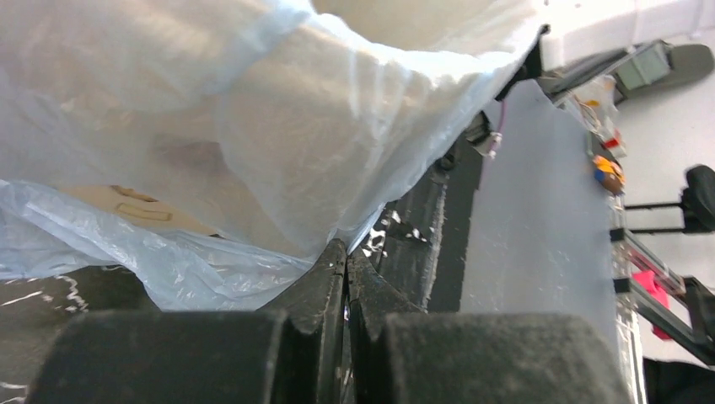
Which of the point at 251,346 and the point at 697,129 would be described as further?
the point at 697,129

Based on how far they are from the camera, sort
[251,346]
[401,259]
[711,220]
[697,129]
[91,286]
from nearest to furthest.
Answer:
[251,346] → [91,286] → [401,259] → [711,220] → [697,129]

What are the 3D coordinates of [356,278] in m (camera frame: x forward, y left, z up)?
(0.102, -0.001, -0.020)

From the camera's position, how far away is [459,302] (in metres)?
0.422

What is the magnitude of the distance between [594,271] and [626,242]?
5.70 inches

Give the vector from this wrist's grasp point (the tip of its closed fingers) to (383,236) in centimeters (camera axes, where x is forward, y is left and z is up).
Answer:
(24.0, -3.7, -1.5)

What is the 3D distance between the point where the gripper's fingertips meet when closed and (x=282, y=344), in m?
0.112

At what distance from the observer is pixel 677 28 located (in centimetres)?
36.6

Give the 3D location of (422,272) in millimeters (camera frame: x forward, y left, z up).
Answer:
(405, -79, -74)

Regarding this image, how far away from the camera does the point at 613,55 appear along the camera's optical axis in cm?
62.1

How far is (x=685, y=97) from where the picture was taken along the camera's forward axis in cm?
224.5

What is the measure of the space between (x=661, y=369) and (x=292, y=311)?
1.315 m

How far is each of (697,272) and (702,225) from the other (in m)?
0.377

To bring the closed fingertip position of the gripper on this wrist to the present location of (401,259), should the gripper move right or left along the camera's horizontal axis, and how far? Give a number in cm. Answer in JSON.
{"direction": "right", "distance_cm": 5.7}

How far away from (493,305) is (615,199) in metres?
0.526

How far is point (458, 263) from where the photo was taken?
1.446ft

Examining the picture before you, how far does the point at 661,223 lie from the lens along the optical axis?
1.944m

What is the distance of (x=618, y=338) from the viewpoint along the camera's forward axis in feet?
2.023

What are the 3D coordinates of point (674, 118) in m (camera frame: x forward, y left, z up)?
(2.235, -2.008, 0.543)

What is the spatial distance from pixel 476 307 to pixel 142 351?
0.455m

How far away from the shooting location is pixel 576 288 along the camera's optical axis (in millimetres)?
586

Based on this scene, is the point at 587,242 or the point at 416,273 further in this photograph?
the point at 587,242

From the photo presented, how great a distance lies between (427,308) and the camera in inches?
15.39

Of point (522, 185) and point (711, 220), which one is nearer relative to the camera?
point (522, 185)

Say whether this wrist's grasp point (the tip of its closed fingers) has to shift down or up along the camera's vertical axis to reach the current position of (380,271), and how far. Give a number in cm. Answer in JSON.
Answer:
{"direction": "down", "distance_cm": 5.0}

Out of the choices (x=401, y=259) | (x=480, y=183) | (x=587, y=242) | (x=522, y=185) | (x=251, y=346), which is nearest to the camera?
(x=251, y=346)
